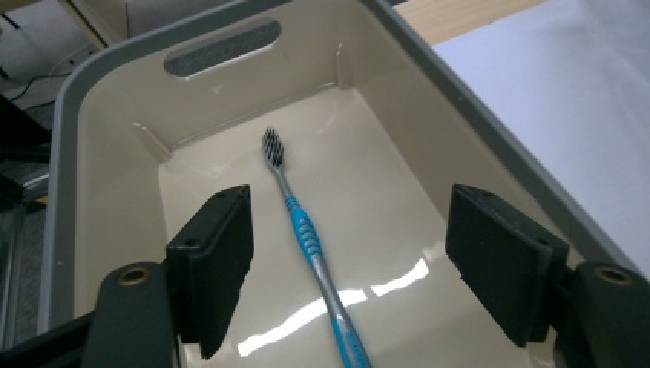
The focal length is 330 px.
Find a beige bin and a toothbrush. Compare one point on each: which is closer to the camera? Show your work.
Beige bin: pixel (391, 134), depth ≈ 23.6 cm
Toothbrush: pixel (348, 341), depth ≈ 17.1 cm
Compare the depths: 17.1 < 23.6
Closer to the camera: toothbrush
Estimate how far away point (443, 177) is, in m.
0.188
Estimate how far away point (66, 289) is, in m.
0.134
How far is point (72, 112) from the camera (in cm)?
18.6
